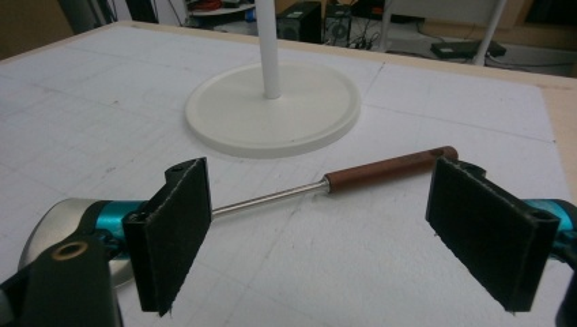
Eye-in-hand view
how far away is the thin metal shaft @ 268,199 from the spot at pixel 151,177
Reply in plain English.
Around 4.6 inches.
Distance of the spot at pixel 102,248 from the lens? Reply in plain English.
About 2.3 inches.
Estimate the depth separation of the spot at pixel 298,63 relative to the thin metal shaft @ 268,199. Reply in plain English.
Estimated 7.4 inches.
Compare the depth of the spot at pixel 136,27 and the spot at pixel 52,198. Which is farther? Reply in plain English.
It's the spot at pixel 136,27.
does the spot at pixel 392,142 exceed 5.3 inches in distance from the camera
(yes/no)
yes
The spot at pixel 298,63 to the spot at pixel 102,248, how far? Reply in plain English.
Estimated: 16.0 inches.
